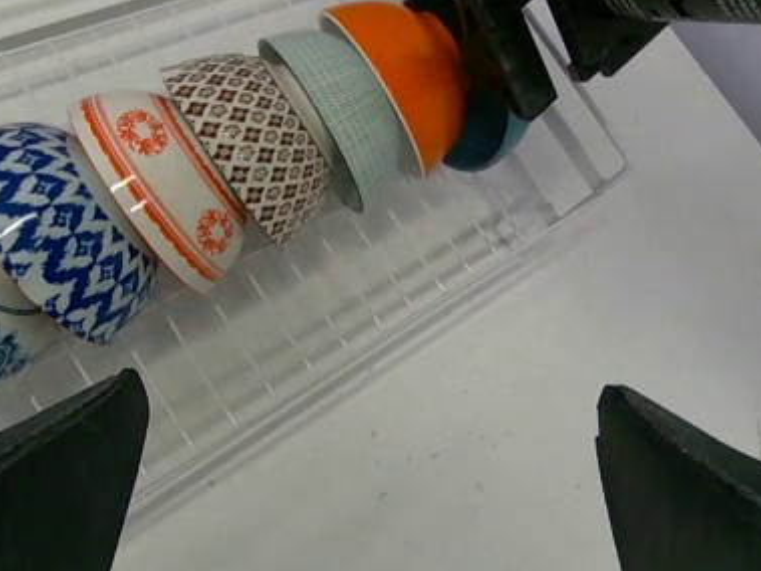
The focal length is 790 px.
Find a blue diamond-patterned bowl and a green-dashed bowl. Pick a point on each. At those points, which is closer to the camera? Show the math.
Blue diamond-patterned bowl: at (31, 194), depth ≈ 32.7 cm
Green-dashed bowl: at (344, 89), depth ≈ 40.8 cm
Comparison: 32.7 < 40.8
Answer: blue diamond-patterned bowl
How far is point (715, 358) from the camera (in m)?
0.631
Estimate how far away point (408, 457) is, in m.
0.500
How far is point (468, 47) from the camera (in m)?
0.401
